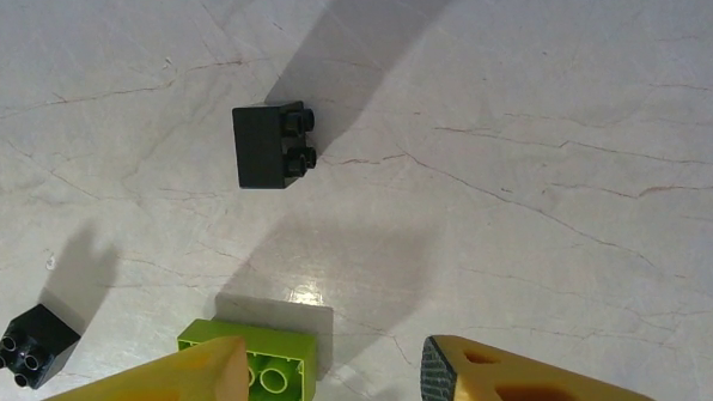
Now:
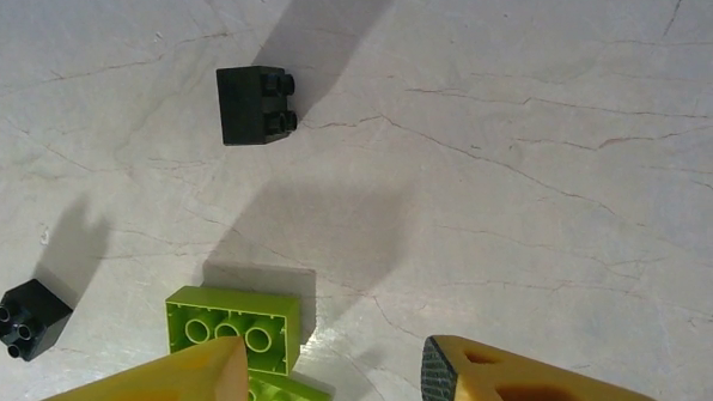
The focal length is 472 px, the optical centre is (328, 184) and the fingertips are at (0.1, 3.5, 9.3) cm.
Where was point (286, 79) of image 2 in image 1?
[306, 116]
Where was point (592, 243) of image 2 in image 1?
[627, 293]
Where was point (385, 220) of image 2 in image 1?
[408, 261]
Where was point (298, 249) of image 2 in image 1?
[315, 286]
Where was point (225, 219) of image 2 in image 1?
[239, 253]
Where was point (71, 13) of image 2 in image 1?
[74, 34]
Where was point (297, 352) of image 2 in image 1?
[313, 390]
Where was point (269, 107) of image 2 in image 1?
[288, 147]
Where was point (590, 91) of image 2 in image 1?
[633, 137]
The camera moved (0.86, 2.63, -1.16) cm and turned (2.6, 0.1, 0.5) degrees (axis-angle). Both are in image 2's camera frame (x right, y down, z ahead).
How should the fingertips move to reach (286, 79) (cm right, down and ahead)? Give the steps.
Match in image 1: (306, 116)
Lens distortion: small
Without the rotation = (306, 116) rotated by (-2.6, -0.1, -0.5) degrees = (305, 138)
Parallax in y = 138 − 79 = 59 px
Pixels from centre = 138 − 184 = -46 px
Depth = (focal length × move down − pixels from centre × move ahead) / parallax = (472 × 2.63 − (-46) × (-1.16)) / 59 = (1241.36 − 53.36) / 59 = 1188 / 59 = 20.1 cm
Right of the camera = (x − centre x) × depth / focal length = (286 − 328) × 20.1 / 472 = -1.8 cm
Down from the camera = (y − centre y) × depth / focal length = (79 − 184) × 20.1 / 472 = -4.5 cm
Offset = (right, down, depth) − fingertips = (-1.8, -4.5, 20.1) − (0.1, 3.5, 9.3) = (-1.9, -8.0, 10.8) cm
Between the fingers? no
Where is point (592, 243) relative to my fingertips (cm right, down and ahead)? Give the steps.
Match in image 1: (627, 293)
Lens distortion: small
Without the rotation = (627, 293) rotated by (-2.6, -0.1, -0.5) degrees = (630, 313)
Parallax in y = 313 − 243 = 70 px
Pixels from centre = 313 − 184 = 129 px
Depth = (focal length × move down − pixels from centre × move ahead) / parallax = (472 × 2.63 − 129 × (-1.16)) / 70 = (1241.36 − (-149.64)) / 70 = 1391 / 70 = 19.9 cm
Right of the camera ≈ 11.3 cm
Down from the camera ≈ 2.5 cm
Offset = (right, down, depth) − fingertips = (11.3, 2.5, 19.9) − (0.1, 3.5, 9.3) = (11.2, -1.0, 10.6) cm
Between the fingers? no
